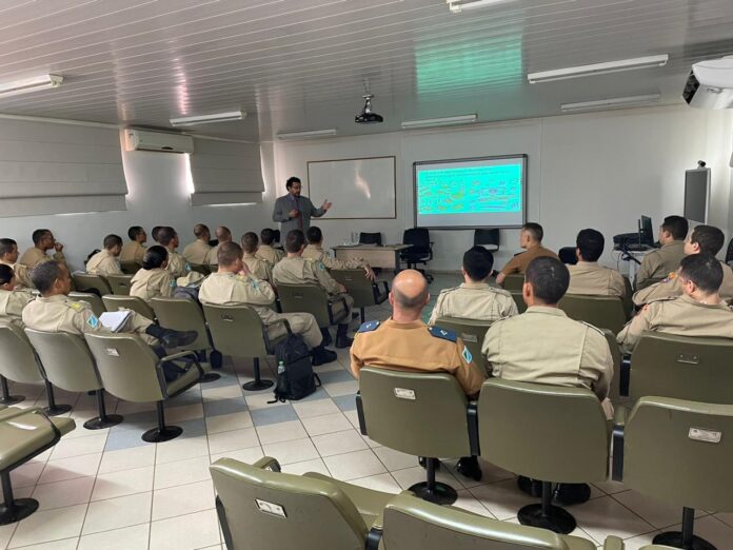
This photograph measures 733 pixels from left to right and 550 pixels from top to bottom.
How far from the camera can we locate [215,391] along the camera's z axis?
420cm

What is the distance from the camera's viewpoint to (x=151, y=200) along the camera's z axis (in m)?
8.22

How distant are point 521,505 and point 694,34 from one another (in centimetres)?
377

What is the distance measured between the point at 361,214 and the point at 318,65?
5.89 meters

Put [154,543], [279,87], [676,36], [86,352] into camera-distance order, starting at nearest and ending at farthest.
[154,543] → [86,352] → [676,36] → [279,87]

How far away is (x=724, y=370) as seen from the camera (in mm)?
2289

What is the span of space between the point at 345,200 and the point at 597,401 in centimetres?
890

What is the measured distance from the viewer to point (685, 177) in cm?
746

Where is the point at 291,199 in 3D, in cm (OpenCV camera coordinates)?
(-113, -113, 746)

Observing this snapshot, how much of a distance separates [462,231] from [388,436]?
24.8 ft

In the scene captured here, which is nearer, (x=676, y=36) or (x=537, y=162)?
(x=676, y=36)

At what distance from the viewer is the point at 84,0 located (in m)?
2.81

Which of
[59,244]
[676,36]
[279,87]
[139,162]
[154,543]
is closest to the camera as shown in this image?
[154,543]

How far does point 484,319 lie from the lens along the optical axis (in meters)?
3.10

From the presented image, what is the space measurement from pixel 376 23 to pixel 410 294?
2.14 m

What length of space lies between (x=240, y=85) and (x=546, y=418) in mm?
4587

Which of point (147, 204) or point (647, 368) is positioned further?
point (147, 204)

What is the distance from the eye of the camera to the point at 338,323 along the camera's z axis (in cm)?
522

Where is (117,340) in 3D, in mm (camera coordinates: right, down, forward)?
(-1498, 396, 2990)

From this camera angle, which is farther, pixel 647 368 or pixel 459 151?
pixel 459 151

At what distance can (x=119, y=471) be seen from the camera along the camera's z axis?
2.99 m

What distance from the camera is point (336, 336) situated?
5582 millimetres

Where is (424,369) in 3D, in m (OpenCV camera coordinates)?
(0.26, 0.41, 2.17)
